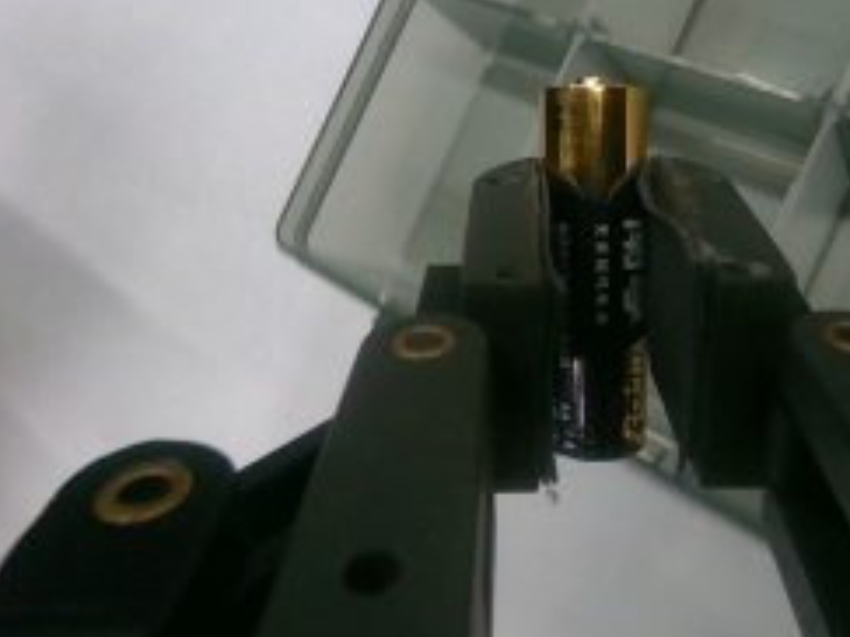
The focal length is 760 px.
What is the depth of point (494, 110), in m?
0.190
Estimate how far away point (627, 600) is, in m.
0.155
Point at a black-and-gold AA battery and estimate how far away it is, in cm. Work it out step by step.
Pixel: (592, 110)
Endpoints: (594, 78), (594, 456)
Size in pixels = 456 - 78 = 378 px
Actual size ~ 4.7 cm
Distance = focal length * actual size / size in pixels = 760 * 4.7 / 378 = 9.4 cm
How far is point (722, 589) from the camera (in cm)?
14.7
